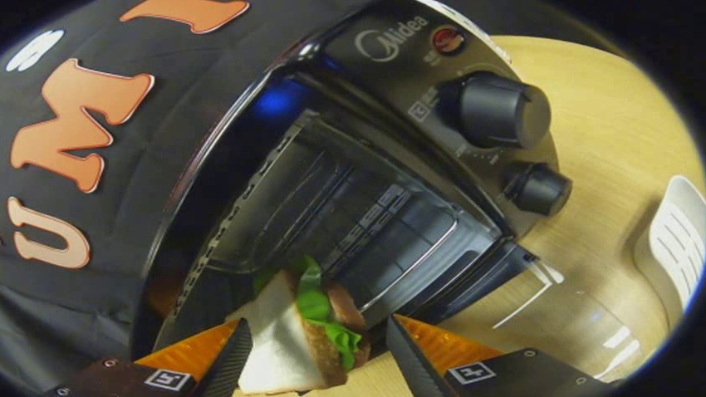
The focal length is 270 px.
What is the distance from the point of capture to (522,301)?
149 millimetres

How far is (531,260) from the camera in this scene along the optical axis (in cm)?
15.2

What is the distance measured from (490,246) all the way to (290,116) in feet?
0.504

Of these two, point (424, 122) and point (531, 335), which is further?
point (531, 335)

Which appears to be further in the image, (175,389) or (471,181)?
(471,181)

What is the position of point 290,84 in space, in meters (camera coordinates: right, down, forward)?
(-0.015, -0.036, 0.066)

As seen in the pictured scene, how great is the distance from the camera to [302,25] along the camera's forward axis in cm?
43.9

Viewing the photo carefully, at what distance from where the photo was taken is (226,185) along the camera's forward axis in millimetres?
77

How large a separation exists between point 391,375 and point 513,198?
194mm

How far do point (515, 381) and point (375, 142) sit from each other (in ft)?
0.339

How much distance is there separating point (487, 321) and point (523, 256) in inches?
2.33

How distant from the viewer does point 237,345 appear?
0.349ft

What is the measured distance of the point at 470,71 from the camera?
77 millimetres

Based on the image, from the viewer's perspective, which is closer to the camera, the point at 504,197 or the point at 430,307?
the point at 504,197

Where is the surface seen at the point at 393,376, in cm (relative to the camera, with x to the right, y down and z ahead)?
(4.2, 17.5, 18.8)

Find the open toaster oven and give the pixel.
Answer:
(391, 160)

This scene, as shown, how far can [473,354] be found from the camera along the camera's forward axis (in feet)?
0.285

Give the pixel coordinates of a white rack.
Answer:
(678, 239)

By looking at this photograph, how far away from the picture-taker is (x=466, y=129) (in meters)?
0.086

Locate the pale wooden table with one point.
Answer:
(607, 135)
